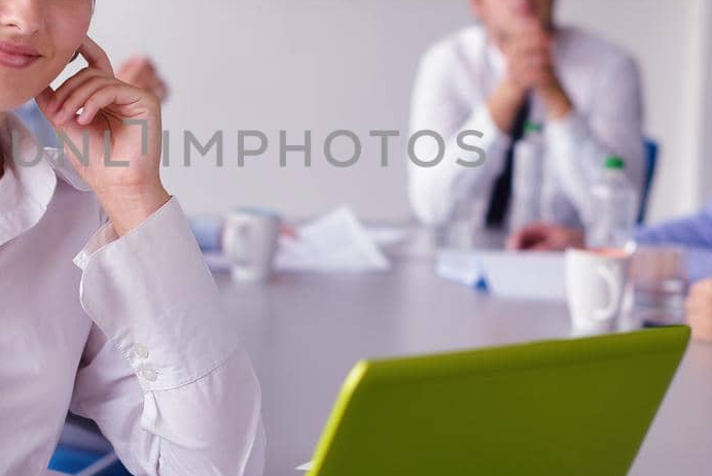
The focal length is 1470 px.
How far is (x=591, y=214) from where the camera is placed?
308 centimetres

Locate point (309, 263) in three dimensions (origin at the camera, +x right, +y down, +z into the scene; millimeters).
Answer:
(-84, 45, 2629)

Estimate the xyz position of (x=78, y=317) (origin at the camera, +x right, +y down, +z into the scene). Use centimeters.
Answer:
(-27, 8, 142)

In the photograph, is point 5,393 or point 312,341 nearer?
point 5,393

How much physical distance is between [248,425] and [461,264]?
133cm

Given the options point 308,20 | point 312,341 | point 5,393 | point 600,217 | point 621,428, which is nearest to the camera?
point 621,428

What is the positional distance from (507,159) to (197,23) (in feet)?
6.07

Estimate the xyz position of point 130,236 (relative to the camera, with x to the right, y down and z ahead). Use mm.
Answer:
(-211, -1, 1363)

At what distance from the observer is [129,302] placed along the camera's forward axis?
1.37 metres

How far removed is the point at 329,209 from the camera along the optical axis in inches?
211

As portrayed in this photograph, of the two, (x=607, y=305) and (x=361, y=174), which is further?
(x=361, y=174)

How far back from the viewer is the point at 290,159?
5.10 m

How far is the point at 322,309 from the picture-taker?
2.23 m

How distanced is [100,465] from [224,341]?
0.93 metres

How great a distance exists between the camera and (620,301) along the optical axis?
2188 mm

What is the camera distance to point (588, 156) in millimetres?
3210

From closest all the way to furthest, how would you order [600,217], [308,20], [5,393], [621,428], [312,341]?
1. [621,428]
2. [5,393]
3. [312,341]
4. [600,217]
5. [308,20]

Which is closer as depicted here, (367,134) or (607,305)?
(607,305)

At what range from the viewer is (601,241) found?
2.74 m

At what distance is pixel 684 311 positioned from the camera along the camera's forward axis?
7.47 feet

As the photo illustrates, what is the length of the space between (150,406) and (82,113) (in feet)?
0.97

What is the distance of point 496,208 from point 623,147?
351 mm

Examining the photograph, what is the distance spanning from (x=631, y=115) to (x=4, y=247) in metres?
2.52
